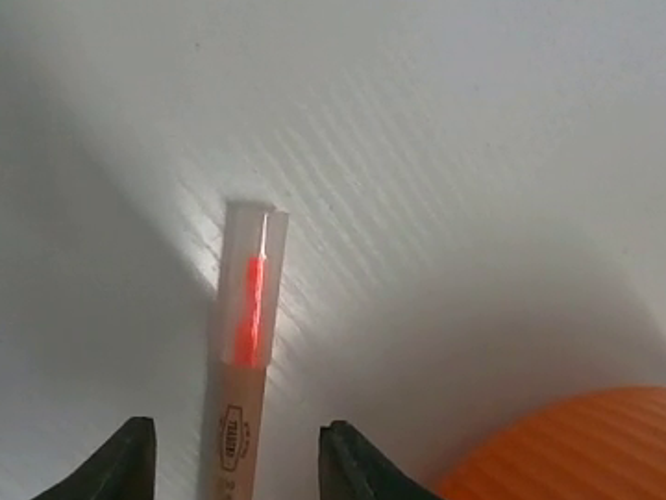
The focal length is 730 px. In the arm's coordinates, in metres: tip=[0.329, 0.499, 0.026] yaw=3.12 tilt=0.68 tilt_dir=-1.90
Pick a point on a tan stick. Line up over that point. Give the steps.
Tan stick: at (239, 426)
Where the gripper would land: (198, 374)
Offset right in the image ≈ 0.010 m
Offset up in the image ≈ -0.014 m
Image right, in the arm's axes = (cos(yaw), sin(yaw)) = (cos(3.12), sin(3.12)) = (-1.000, 0.022)
Image up, in the arm's axes = (-sin(yaw), cos(yaw)) = (-0.022, -1.000)
Move = offset right × image right + offset up × image up = 0.010 × (-1.000, 0.022) + (-0.014) × (-0.022, -1.000) = (-0.010, 0.014) m
Target = tip + move = (0.329, 0.499) + (-0.010, 0.014) = (0.319, 0.513) m
Distance to move = √((-0.010)² + 0.014²) = 0.017 m
Lined up before the move (within 0.02 m)? 0.017 < 0.02, so yes
